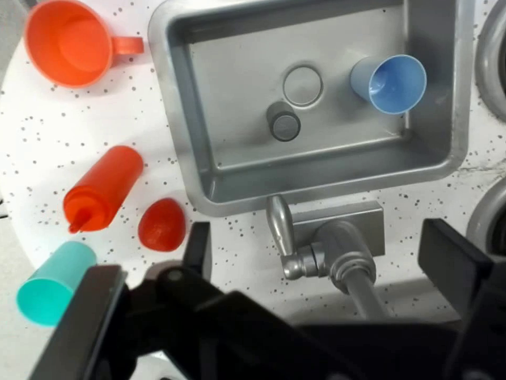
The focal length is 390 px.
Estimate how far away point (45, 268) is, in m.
0.320
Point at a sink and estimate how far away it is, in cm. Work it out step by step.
Pixel: (233, 69)
Edge pixels: (165, 108), (468, 108)
Apparent size = 468 - 165 = 303 px
Actual size ≈ 24.9 cm
Distance from the camera = focal length * actual size / apparent size = 390 * 24.9 / 303 = 32.0 cm
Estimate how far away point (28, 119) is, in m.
0.323
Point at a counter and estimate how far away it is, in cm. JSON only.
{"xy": [120, 121], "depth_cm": 32.7}
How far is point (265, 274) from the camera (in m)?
0.369
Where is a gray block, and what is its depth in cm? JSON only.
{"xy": [284, 122], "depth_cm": 36.1}
